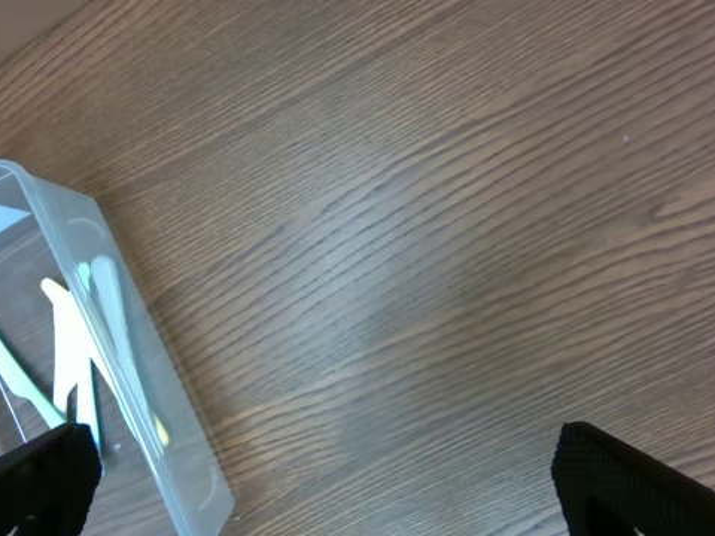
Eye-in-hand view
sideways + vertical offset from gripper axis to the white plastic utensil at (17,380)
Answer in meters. 0.269 left and 0.197 down
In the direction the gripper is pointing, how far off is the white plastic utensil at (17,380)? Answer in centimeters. 27.1
